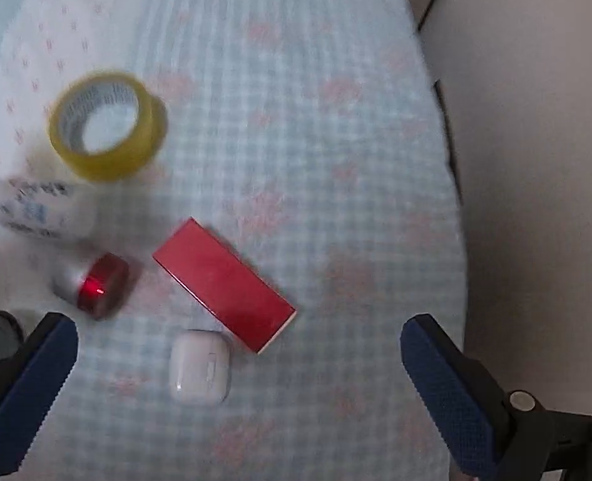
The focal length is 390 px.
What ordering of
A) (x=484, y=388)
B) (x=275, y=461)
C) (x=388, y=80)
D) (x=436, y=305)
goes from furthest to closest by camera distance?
1. (x=388, y=80)
2. (x=436, y=305)
3. (x=275, y=461)
4. (x=484, y=388)

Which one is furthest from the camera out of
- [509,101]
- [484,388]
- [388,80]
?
[509,101]

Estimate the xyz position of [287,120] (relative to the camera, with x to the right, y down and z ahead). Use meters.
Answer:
(-0.006, -0.110, 0.342)

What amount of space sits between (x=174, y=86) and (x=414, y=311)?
0.300 metres

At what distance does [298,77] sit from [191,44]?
0.116 metres

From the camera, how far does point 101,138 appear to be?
301 millimetres

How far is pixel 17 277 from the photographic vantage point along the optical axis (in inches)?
10.01

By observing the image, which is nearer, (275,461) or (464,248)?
(275,461)

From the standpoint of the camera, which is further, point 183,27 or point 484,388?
point 183,27

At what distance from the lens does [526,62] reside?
0.399 metres

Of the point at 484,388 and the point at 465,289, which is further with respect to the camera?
the point at 465,289

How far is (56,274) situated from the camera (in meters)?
0.227

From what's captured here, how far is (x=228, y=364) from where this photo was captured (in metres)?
0.273

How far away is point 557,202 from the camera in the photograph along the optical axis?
0.368 metres

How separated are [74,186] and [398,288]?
27.8 cm

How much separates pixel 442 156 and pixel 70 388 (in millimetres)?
406

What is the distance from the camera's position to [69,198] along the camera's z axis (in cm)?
24.8

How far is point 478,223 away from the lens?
0.518 m

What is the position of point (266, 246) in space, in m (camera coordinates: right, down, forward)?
(-0.024, 0.005, 0.306)

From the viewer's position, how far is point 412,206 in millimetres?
348

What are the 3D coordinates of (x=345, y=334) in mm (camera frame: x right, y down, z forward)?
(41, 75, 301)

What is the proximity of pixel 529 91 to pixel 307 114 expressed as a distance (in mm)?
310

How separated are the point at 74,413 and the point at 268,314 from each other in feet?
0.562
